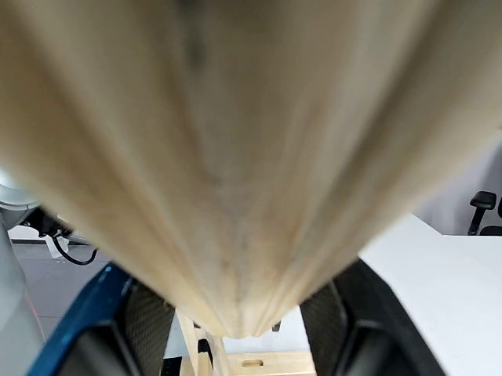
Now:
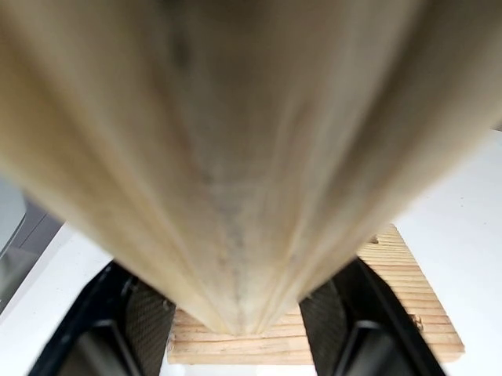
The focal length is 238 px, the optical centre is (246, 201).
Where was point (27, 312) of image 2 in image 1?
out of view
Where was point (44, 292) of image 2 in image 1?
out of view
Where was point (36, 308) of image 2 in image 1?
out of view
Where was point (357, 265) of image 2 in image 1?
on the gripper
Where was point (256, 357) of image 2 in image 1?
out of view
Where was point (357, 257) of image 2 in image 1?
on the gripper
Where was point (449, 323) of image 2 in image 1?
out of view
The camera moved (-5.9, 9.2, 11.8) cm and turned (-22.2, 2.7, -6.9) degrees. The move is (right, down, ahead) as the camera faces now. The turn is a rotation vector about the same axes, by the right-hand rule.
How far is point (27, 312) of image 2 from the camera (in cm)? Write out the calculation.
In image 1: out of view, so can't triangulate
Depth by eye ~ 18.3 cm
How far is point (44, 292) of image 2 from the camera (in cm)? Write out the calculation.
In image 1: out of view, so can't triangulate
Depth by eye ~ 19.5 cm
